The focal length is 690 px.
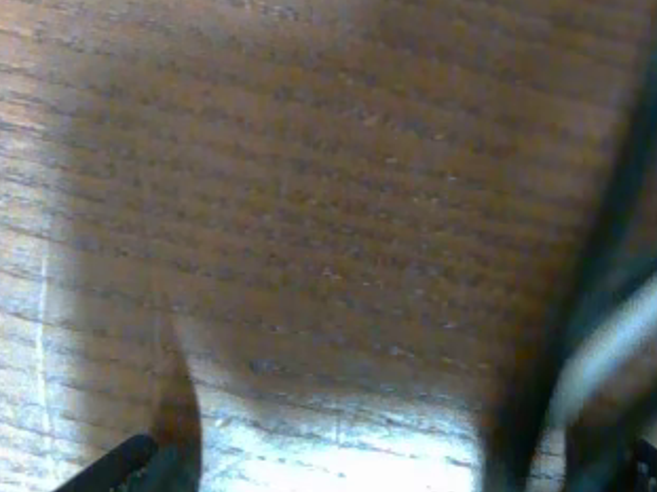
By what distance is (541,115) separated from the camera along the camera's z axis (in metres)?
0.084

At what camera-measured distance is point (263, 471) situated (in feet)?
0.324

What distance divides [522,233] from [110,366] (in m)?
0.058

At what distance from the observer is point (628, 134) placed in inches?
3.33

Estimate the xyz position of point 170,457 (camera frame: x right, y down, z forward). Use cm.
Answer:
(-2.2, 2.9, 9.8)

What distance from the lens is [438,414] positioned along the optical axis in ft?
0.313

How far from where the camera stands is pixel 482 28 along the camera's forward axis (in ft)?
0.269

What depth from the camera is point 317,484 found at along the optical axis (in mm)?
99

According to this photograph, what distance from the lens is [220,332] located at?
0.307 feet

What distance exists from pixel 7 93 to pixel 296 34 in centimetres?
3.6

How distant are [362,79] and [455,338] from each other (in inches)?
1.44

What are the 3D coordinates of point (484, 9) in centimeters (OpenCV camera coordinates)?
(1.9, -2.9, 8.2)

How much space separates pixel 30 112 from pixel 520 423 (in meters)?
0.077

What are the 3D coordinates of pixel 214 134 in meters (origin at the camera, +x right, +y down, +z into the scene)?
(-0.014, -0.014, 0.087)

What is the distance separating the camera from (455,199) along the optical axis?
88 millimetres

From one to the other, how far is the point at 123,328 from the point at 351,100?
43 mm

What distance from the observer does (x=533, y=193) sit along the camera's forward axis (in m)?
0.087

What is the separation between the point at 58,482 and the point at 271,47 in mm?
68
